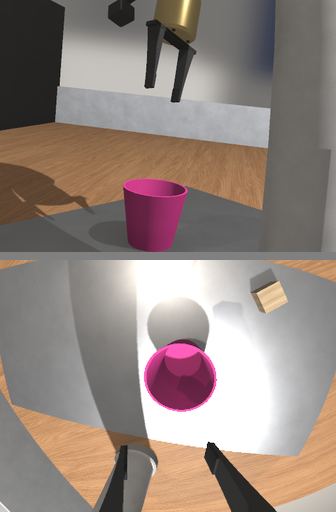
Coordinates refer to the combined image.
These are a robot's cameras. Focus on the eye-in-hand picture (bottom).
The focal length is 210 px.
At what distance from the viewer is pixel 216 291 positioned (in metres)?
0.266

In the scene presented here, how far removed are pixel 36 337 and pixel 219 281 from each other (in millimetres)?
326

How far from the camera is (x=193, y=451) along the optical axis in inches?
15.40

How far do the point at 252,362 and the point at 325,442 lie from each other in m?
0.262

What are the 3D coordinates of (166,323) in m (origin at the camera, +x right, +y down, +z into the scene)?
(-0.001, -0.089, 0.294)

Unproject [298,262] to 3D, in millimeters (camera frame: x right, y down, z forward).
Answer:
(201, -169, 230)

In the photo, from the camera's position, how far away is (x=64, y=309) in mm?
297

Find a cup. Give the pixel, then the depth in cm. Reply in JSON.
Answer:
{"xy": [180, 376], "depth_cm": 32.3}

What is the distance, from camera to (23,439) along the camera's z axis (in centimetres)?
49.3

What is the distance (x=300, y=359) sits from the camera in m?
0.291

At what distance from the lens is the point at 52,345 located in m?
0.328

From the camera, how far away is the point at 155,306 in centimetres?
28.4

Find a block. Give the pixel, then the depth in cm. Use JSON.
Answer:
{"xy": [269, 297], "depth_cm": 23.4}

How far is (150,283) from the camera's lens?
0.887 ft
